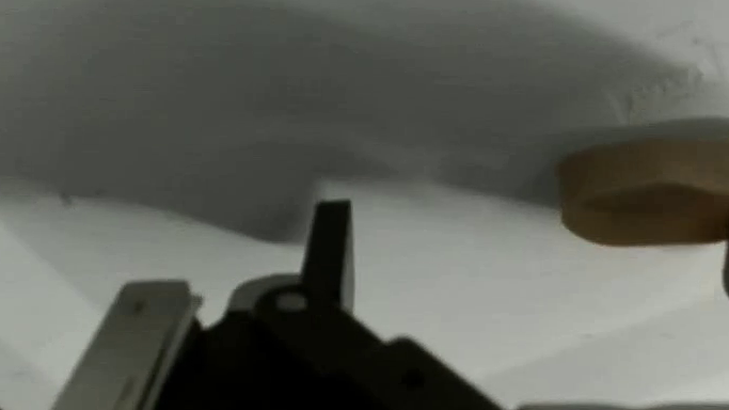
The point at (692, 173) is how far from the point at (482, 76)? In centimeters, please. -> 4.6
The point at (626, 235) is how far from the point at (668, 218)? In centimeters, please. -> 0.9
The point at (32, 350) is how far from the point at (592, 373)? In centimeters, please. -> 14.2
Quick one: the point at (482, 76) or the point at (32, 350), which is farther out from the camera? -> point at (32, 350)
